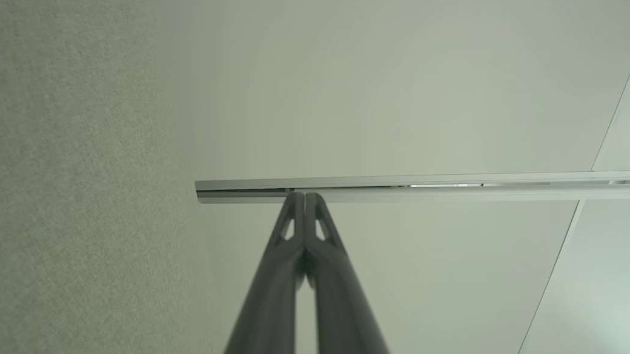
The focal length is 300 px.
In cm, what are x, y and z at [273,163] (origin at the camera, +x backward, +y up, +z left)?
(-72.1, 3.3, 10.0)

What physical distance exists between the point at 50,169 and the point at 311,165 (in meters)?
0.573

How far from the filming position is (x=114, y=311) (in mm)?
221

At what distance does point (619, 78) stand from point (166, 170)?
0.932 meters

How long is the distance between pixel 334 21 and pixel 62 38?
514mm

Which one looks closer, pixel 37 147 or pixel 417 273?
pixel 37 147

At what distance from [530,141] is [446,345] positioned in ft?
2.315

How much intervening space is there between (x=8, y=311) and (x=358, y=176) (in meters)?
0.655

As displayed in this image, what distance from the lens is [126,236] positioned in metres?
0.243

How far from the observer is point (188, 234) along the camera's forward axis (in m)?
0.373

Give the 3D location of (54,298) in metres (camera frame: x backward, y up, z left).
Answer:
(-0.170, -0.074, 0.157)

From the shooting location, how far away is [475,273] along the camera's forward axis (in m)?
0.861

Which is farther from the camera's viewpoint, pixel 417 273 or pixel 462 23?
pixel 417 273

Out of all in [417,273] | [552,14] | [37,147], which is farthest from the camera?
[417,273]

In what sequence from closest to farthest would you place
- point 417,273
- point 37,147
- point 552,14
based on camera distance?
1. point 37,147
2. point 552,14
3. point 417,273

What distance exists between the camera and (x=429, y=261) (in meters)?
0.847

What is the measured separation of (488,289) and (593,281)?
1.000 ft

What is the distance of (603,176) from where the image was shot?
71.8cm

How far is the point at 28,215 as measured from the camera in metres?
0.157

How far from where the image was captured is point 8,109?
0.485 ft

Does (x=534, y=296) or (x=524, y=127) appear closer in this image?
(x=524, y=127)

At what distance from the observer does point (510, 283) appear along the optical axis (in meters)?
0.871

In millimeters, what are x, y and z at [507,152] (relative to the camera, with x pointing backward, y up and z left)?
(-713, 61, -468)
